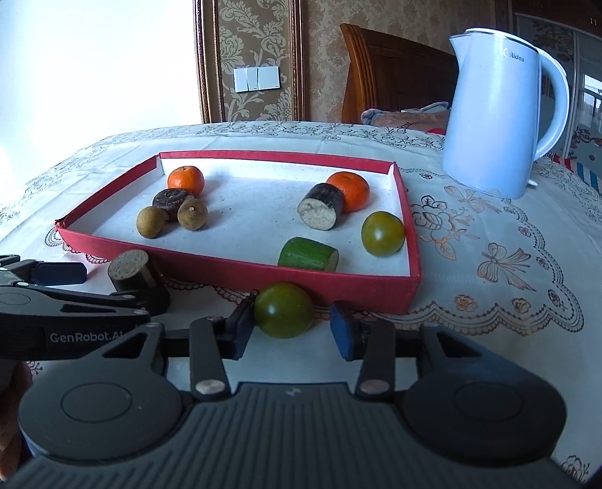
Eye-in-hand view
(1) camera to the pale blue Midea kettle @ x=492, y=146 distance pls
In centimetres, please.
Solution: Depth: 28.9 cm.
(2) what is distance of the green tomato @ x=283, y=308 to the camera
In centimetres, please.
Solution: It's 14.0 cm away.
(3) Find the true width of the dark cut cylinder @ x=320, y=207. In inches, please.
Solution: Roughly 1.3 in.
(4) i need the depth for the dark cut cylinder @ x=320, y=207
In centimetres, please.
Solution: Looks like 22.5 cm.
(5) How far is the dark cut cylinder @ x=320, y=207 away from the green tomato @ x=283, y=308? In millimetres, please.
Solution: About 107 mm, straight-line.
